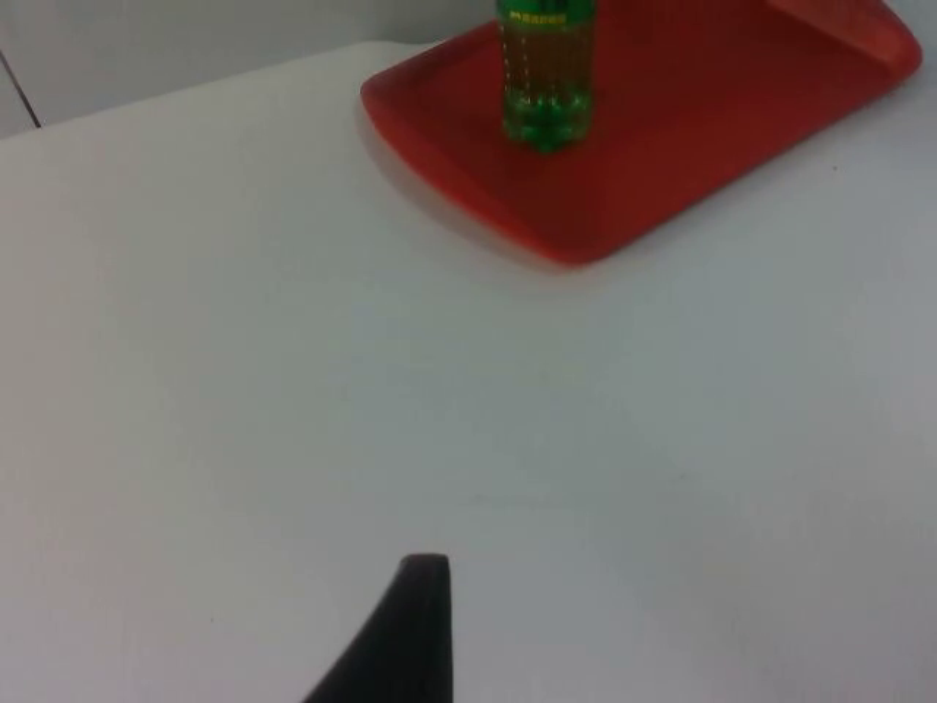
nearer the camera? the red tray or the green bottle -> green bottle
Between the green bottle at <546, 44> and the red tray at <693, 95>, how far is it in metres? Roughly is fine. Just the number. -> 0.15
